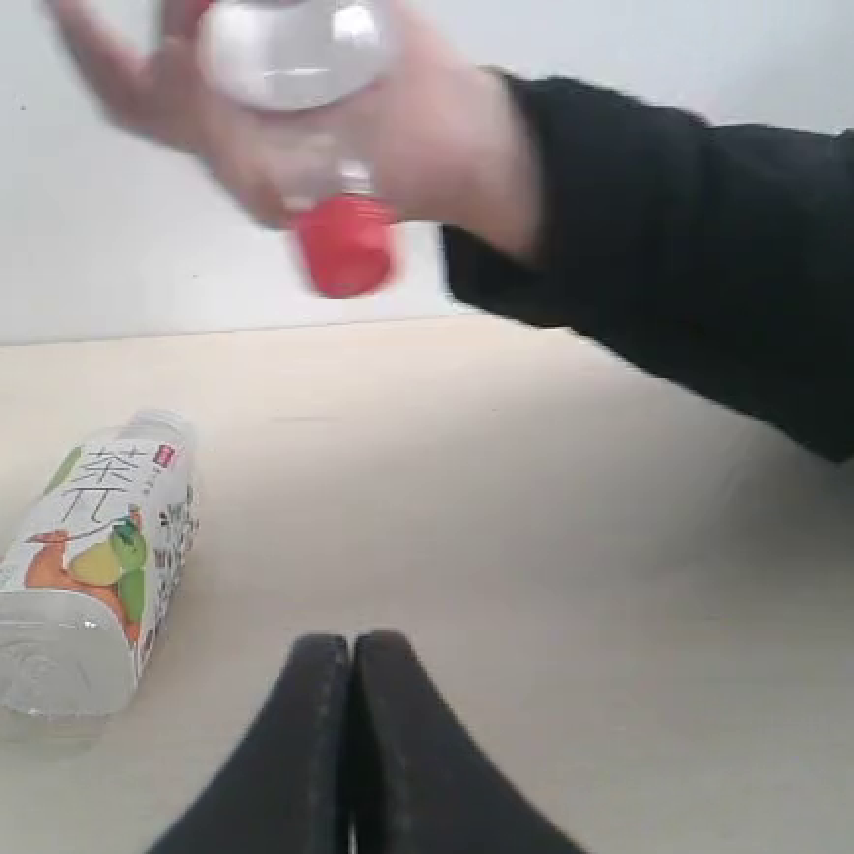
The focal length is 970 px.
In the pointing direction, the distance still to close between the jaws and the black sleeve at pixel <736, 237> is 238 millimeters.
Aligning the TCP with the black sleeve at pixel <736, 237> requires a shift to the right.
